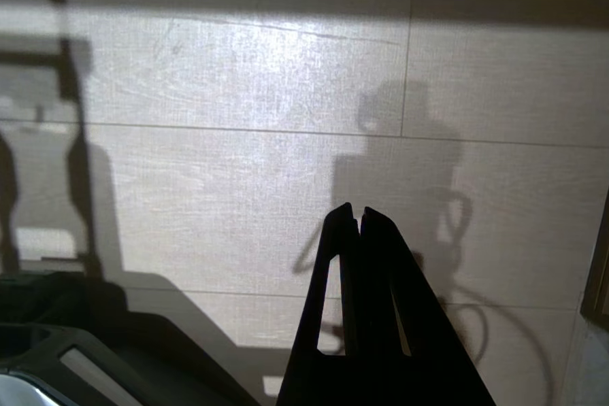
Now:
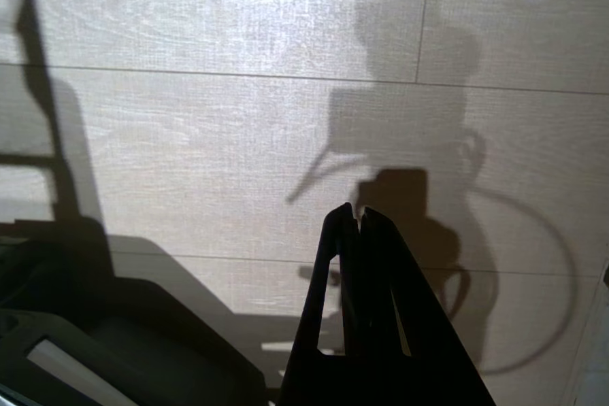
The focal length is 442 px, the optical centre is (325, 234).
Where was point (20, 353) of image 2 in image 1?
[53, 356]
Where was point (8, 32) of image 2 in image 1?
[55, 96]
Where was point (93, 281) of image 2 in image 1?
[108, 315]
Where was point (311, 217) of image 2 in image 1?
[311, 255]
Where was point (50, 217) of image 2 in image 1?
[73, 255]
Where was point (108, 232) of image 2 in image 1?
[125, 268]
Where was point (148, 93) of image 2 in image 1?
[170, 145]
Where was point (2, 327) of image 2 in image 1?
[36, 338]
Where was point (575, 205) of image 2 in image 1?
[547, 242]
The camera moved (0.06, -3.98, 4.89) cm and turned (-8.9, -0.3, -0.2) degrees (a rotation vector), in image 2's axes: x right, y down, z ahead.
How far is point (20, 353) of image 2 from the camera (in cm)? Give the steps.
Same point in image 1: (53, 356)
Lens distortion: small
Corrected for the turn = (53, 356) rotated by (8.9, 0.3, 0.2) degrees = (64, 283)
Parallax in y = 283 - 353 = -70 px
Pixels from centre = 283 - 234 = 49 px
Depth = (focal length * move down - pixels from centre * move ahead) / parallax = (442 * (-3.98) - 49 * 4.89) / (-70) = (-1759.16 - 239.61) / (-70) = -1998.77 / (-70) = 28.6 cm
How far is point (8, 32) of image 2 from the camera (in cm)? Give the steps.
Same point in image 1: (55, 96)
Lens distortion: small
Corrected for the turn = (55, 96) rotated by (8.9, 0.3, 0.2) degrees = (42, 16)
Parallax in x = 42 - 8 = 34 px
Pixels from centre = 42 - 325 = -283 px
Depth = (focal length * move right - pixels from centre * move ahead) / parallax = (442 * 0.06 - (-283) * 4.89) / 34 = (26.52 - (-1383.87)) / 34 = 1410.39 / 34 = 41.5 cm
